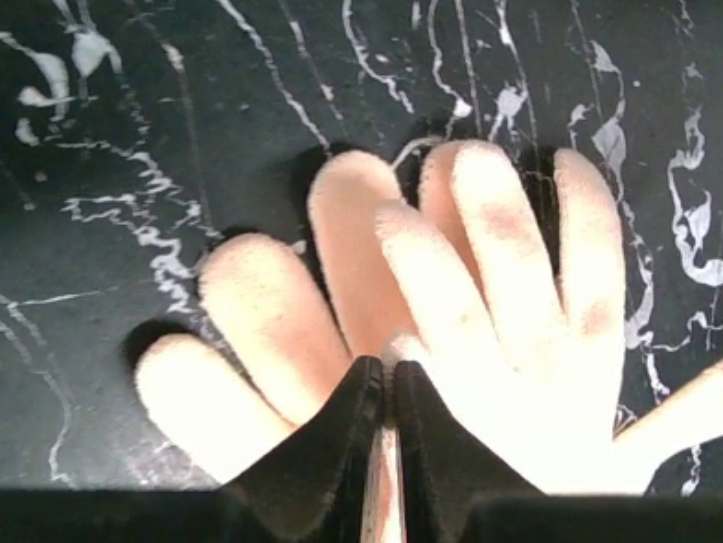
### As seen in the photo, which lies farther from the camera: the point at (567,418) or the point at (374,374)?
point at (567,418)

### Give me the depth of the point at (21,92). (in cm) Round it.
17

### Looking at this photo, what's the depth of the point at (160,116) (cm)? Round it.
18

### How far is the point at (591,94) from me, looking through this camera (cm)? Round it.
24

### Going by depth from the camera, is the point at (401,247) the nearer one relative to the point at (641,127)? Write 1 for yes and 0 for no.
1

